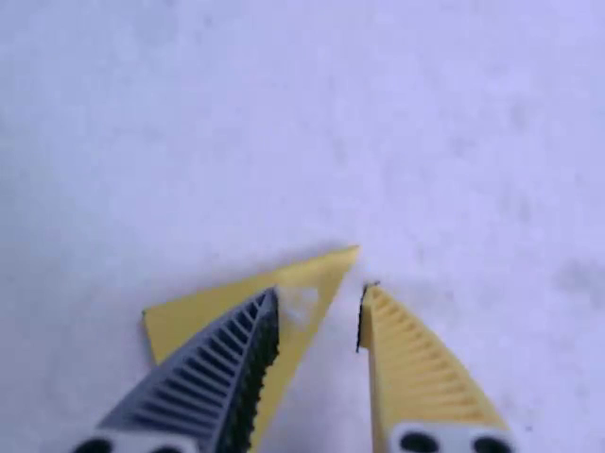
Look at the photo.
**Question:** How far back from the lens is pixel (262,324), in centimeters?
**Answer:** That's 11.5 centimeters.

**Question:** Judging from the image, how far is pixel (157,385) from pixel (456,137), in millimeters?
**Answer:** Roughly 124 millimeters in a straight line.

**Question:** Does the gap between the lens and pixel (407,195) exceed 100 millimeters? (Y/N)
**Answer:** Y

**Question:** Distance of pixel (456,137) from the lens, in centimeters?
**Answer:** 15.3 centimeters, roughly.

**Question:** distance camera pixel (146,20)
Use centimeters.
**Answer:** 15.0 centimeters from the camera.

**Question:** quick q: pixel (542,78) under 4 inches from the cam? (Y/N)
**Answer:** N

